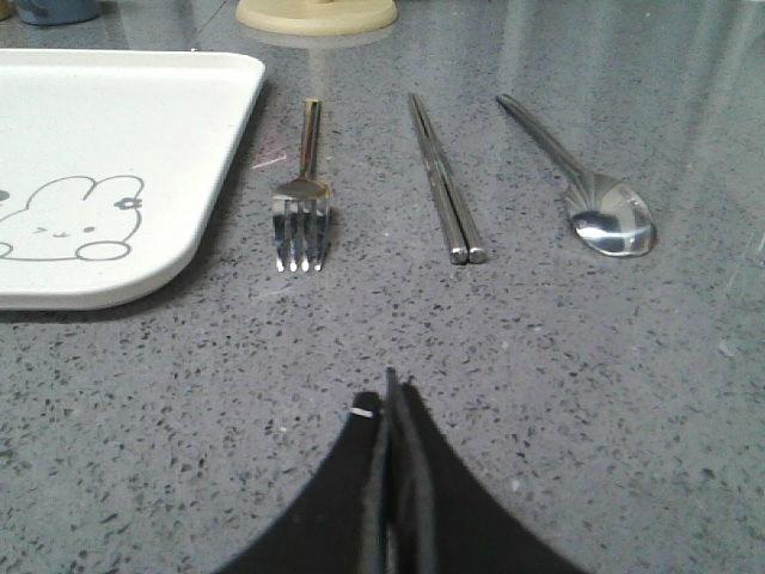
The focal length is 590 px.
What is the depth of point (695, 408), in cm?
17.7
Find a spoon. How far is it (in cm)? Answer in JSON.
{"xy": [610, 215], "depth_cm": 25.9}
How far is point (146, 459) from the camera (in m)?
0.16
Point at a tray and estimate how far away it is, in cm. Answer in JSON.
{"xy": [121, 140], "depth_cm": 31.8}
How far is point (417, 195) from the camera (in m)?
0.28
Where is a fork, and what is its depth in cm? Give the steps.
Location: (301, 200)
Endpoints: (280, 185), (326, 185)
Apparent span = 326 - 280 = 46 px
Physical span ~ 1.9 cm
Distance from the camera = focal length * physical span / apparent span = 590 * 1.9 / 46 = 24.4 cm
